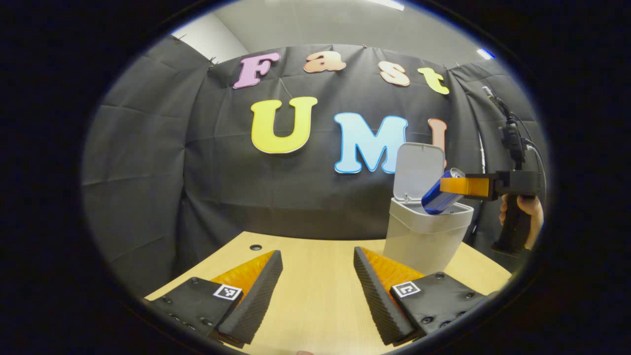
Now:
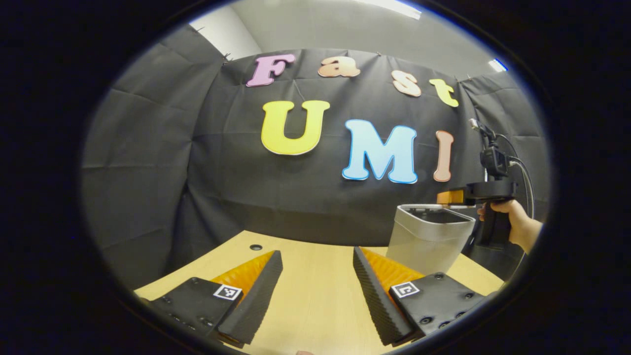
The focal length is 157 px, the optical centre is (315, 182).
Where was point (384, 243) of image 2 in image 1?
[382, 235]
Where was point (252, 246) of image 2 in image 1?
[252, 246]
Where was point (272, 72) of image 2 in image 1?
[258, 72]
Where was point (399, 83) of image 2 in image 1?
[387, 74]
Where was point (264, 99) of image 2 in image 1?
[252, 100]
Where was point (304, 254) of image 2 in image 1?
[303, 252]
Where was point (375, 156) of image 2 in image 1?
[367, 148]
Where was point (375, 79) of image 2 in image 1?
[362, 71]
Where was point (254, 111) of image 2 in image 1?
[243, 112]
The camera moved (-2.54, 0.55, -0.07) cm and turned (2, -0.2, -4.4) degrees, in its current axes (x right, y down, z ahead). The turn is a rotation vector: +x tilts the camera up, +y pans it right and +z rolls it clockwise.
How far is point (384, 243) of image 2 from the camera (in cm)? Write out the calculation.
In image 1: (382, 235)
Lens distortion: too large to triangulate
Depth: about 65.3 cm
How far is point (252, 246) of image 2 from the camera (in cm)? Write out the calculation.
In image 1: (252, 246)
Lens distortion: too large to triangulate
Depth: about 61.5 cm
